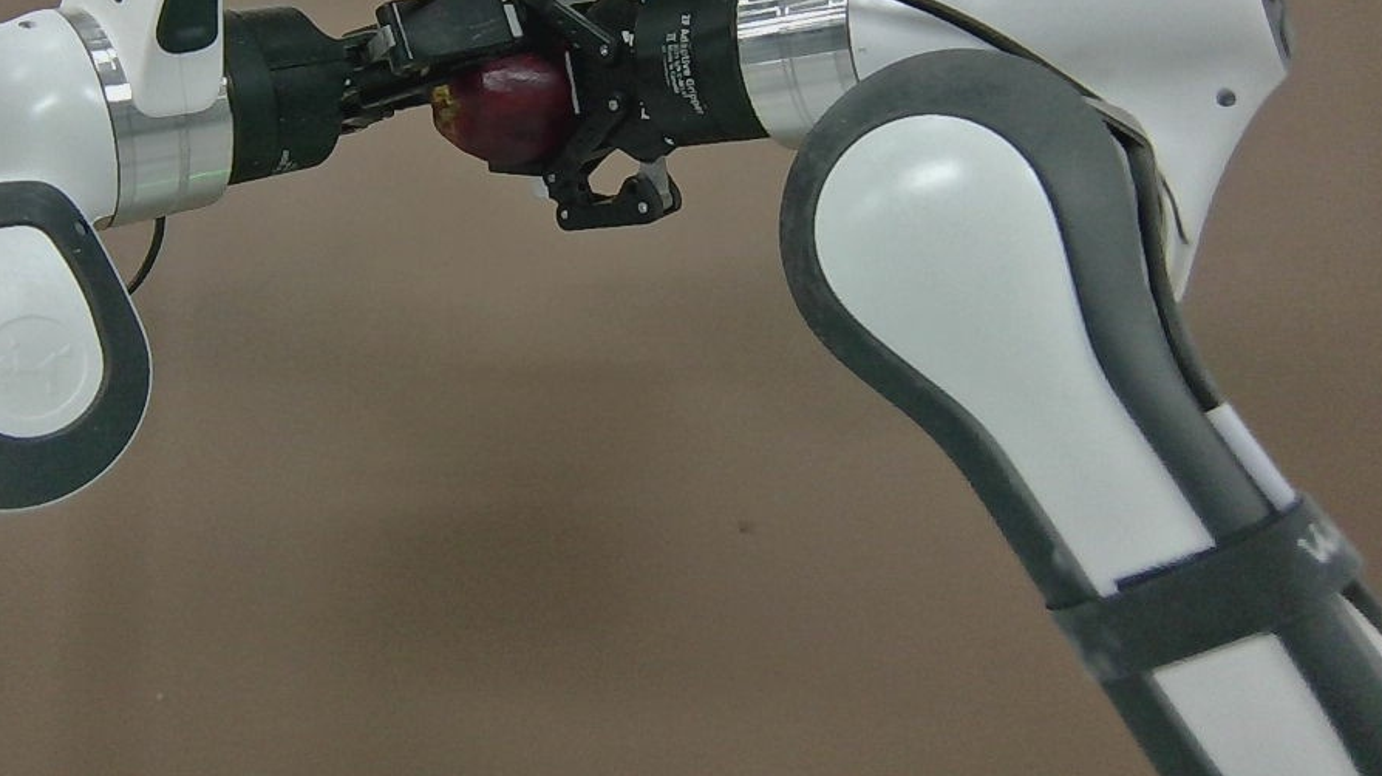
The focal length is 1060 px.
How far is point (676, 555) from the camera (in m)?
0.85
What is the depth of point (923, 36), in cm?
38.3
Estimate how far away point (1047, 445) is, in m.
0.28
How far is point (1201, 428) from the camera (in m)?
0.27
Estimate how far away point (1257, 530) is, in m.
0.26
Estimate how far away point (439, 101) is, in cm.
52.6
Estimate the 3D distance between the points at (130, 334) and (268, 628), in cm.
52.7
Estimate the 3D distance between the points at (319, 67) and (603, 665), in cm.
57.1
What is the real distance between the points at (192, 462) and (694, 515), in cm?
40.6
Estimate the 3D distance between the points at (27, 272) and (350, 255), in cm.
52.2
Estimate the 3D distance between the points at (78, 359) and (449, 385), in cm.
50.7
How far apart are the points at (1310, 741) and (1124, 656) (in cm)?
4.1
